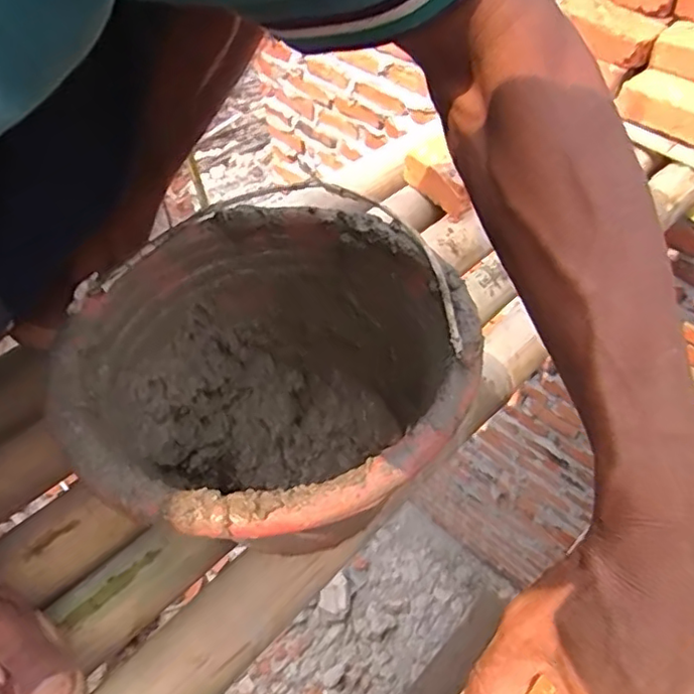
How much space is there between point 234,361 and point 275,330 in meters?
0.042

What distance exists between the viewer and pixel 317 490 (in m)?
0.297

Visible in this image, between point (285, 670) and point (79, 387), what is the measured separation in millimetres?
2209

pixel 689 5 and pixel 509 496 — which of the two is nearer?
pixel 689 5

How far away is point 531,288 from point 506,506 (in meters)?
1.873

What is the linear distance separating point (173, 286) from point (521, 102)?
27.9 cm

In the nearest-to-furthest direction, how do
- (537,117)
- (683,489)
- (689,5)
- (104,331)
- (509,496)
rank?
1. (683,489)
2. (537,117)
3. (104,331)
4. (689,5)
5. (509,496)

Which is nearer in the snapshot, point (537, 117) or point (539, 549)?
point (537, 117)

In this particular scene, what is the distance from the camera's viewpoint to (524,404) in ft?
5.519

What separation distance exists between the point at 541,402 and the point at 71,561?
1.386 meters

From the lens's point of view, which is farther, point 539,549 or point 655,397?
point 539,549

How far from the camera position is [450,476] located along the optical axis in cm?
216.9

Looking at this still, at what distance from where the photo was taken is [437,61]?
0.952 feet

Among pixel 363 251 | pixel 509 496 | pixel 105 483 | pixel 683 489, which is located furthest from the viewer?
pixel 509 496

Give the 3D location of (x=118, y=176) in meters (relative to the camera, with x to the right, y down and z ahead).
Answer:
(-0.145, -0.108, 0.410)

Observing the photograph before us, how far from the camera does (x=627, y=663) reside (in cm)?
20.5

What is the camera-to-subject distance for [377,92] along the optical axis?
1.480 m

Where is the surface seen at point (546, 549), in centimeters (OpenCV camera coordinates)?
(69.5, 70.5, 198.5)

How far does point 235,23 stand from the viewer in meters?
0.340

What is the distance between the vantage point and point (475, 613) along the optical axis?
2.307 m

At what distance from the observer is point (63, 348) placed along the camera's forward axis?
0.370 metres

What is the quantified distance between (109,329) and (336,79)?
1.340 metres

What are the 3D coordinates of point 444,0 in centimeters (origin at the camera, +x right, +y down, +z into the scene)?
(4.0, -13.7, 24.4)
